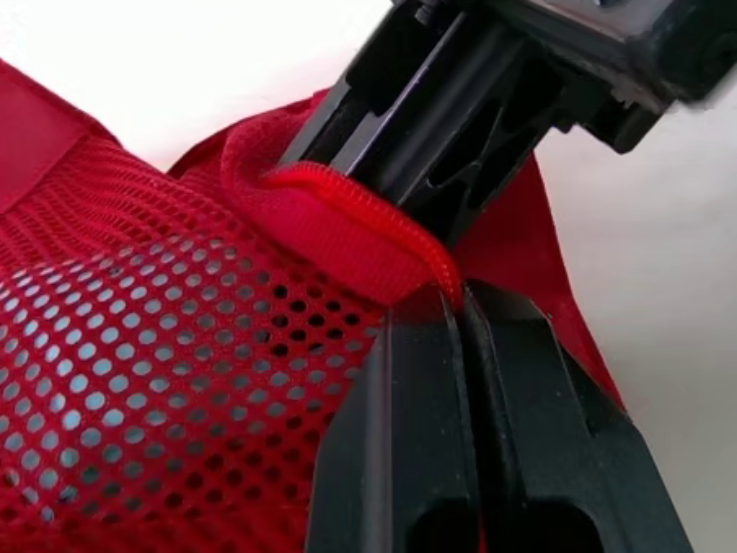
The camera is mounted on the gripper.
how much deeper in the frame is the point at <586, 229> than the point at <654, 336>
Measure in inches. Around 1.0 in
Estimate the distance between the camera and the point at <463, 20>. Measure in inches. Around 4.0 in
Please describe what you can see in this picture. Black gripper fingers are closed around a bright red cord or edge on a red fabric item with mesh full of round holes, against a pale background.
What distance separates the spot @ <346, 196> from the camera? Measure in inches. Around 4.1 in
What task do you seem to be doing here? Gripping part of a fabric item
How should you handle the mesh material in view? Pull gently to avoid tearing it
camera to the point at <348, 100> distance pls
Measure in inches. Around 4.8 in
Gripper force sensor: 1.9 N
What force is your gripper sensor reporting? My gripper force sensor reads 1.9 N.
